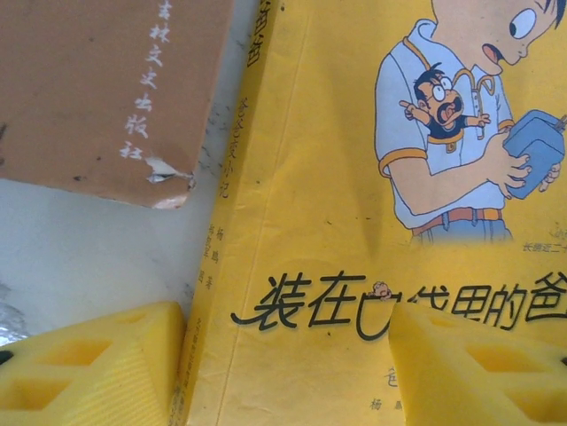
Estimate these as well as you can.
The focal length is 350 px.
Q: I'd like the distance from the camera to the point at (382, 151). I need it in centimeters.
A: 9.1 centimeters
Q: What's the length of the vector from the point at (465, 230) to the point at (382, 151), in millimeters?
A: 37 millimeters
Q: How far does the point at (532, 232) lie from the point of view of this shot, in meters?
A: 0.109 meters
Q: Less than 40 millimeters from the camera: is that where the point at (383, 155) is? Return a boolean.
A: false
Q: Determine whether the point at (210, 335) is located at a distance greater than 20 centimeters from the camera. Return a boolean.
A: false
